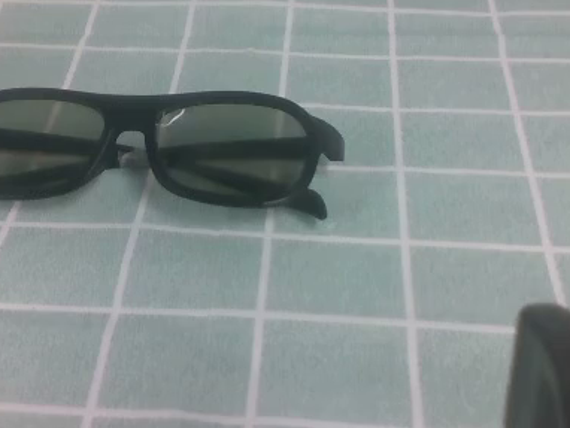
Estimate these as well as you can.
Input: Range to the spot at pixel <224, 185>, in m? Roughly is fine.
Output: 0.34
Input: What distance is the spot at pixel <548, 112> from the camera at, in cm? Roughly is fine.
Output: 38
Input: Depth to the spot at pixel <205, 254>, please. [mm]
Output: 316
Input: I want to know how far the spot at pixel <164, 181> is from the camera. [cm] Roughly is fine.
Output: 34
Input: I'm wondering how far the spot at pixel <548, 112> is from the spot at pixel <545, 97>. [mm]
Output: 11
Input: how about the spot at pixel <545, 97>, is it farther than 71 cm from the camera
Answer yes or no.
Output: no
